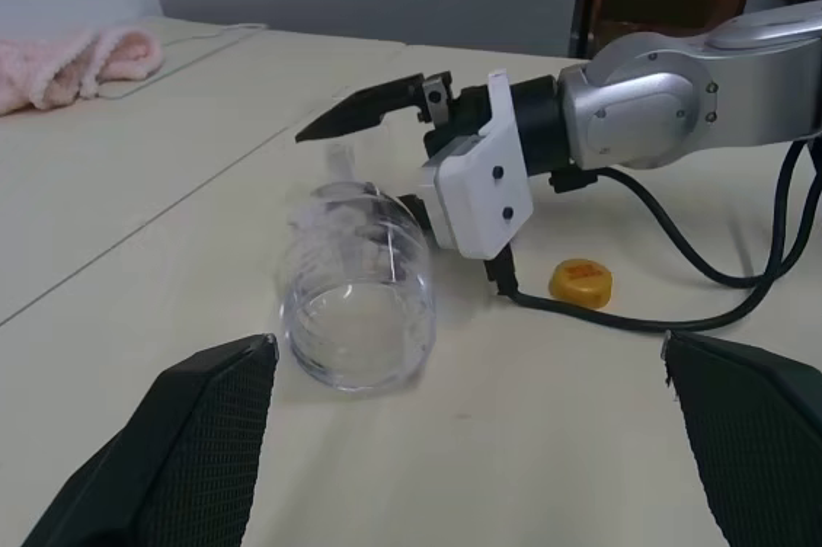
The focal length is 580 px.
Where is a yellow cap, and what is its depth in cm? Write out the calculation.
Location: (581, 281)
Edges: (553, 274), (609, 289)
Apparent size = √((609 − 553)² + (289 − 274)²) = 58 px
Physical size ≈ 2.8 cm
Distance = focal length × physical size / apparent size = 580 × 2.8 / 58 = 28.0 cm
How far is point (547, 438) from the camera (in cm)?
22.3
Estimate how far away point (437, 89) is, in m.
0.264
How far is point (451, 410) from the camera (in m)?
0.234
